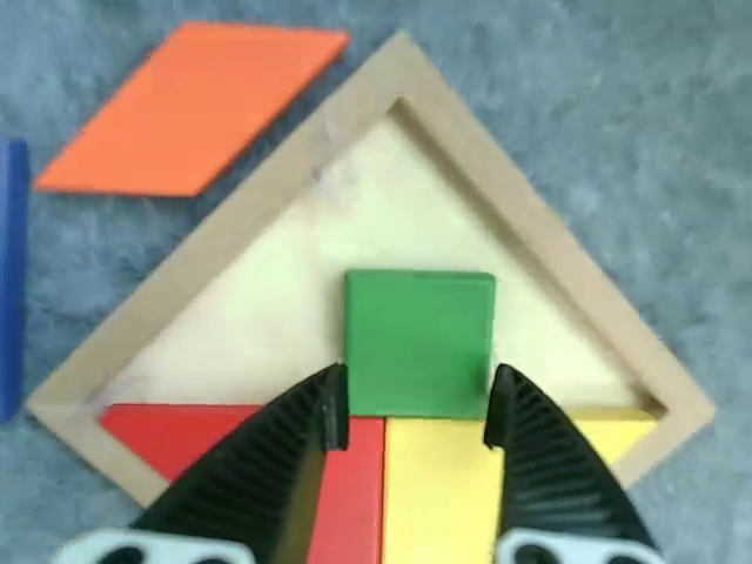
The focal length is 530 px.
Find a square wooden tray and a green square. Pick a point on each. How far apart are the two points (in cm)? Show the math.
Square wooden tray: at (535, 223), depth ≈ 12.4 cm
Green square: at (418, 340), depth ≈ 12.6 cm
Difference across the image ≈ 3.9 cm
Depth difference = 12.6 - 12.4 = 0.2 cm
Total distance = sqrt(difference across the image^2 + depth difference^2) = sqrt(3.9^2 + 0.2^2) = 3.9 cm
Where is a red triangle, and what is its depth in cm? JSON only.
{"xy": [176, 430], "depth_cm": 12.7}
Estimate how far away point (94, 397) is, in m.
0.126
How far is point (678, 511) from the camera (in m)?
0.150
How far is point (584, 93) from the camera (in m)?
0.127
